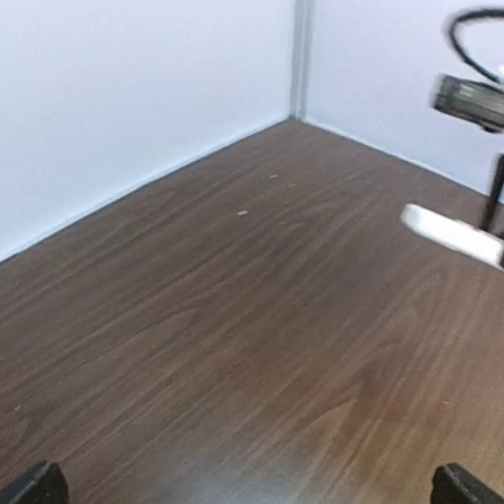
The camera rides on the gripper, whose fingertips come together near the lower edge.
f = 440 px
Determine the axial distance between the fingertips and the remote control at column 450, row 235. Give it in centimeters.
18.7
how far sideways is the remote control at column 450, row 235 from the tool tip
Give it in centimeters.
right 13.0
